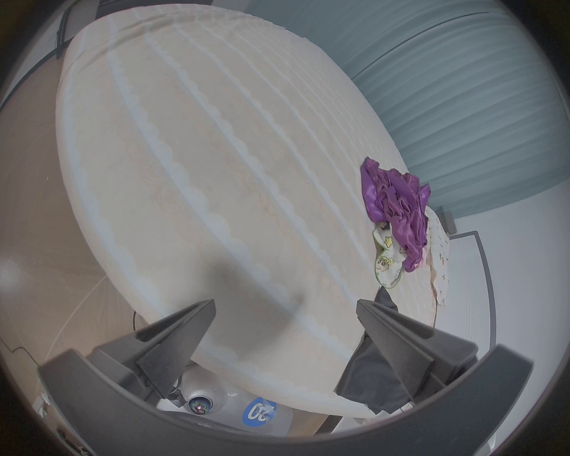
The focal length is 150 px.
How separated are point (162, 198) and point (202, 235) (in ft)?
0.15

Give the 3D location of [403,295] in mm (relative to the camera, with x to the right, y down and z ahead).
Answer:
(343, 193, 353)

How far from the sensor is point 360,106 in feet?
1.92

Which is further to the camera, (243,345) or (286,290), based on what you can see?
(286,290)

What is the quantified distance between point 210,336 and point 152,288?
0.195 ft

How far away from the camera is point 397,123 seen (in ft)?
3.28

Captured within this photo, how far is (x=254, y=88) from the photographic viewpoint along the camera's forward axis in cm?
19.2

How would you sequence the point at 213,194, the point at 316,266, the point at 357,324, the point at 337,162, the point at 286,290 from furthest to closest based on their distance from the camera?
the point at 337,162 > the point at 357,324 > the point at 316,266 > the point at 286,290 > the point at 213,194

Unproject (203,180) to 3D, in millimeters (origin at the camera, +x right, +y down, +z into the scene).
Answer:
(-73, -43, 127)

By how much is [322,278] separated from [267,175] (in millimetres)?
142

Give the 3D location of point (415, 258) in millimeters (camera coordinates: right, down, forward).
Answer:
(266, 61, 251)

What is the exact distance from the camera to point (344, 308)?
0.652 ft

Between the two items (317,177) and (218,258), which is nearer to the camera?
(218,258)

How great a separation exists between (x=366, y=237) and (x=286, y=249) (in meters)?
0.19

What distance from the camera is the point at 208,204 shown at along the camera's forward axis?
126 mm

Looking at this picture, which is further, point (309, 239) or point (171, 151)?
point (309, 239)

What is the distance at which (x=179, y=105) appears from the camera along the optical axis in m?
0.12

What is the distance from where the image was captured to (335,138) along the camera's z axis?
29.7 centimetres

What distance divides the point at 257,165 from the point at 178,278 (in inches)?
5.38

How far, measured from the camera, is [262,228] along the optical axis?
0.15 meters

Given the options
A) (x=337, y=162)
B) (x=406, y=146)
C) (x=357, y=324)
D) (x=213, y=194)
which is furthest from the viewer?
(x=406, y=146)

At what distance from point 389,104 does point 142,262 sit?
1.71 meters

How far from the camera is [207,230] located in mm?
121
